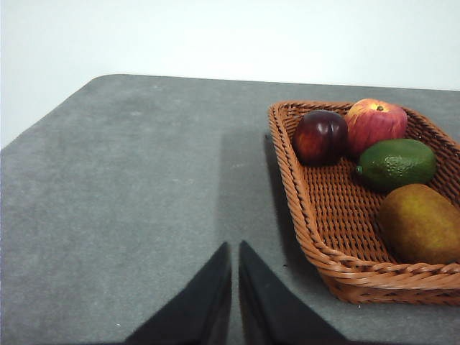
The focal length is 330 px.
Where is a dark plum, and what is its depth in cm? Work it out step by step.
Location: (320, 136)
Edge pixels: (292, 138), (347, 138)
Span in the image = 347 - 292 = 55 px
Actual span ~ 6.3 cm
Distance from the camera = focal length * actual span / span in the image = 330 * 6.3 / 55 = 37.8 cm
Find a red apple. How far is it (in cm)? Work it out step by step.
Location: (375, 123)
Edge pixels: (347, 133), (402, 109)
Span in the image = sqrt((402 - 347)**2 + (133 - 109)**2) = 60 px
Actual span ~ 6.7 cm
Distance from the camera = focal length * actual span / span in the image = 330 * 6.7 / 60 = 36.9 cm
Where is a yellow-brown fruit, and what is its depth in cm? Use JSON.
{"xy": [420, 223], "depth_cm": 24.9}
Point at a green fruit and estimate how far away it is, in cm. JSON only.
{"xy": [397, 163], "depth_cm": 32.6}
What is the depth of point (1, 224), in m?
0.296
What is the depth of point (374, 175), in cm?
33.6
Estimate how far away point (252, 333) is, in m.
0.094
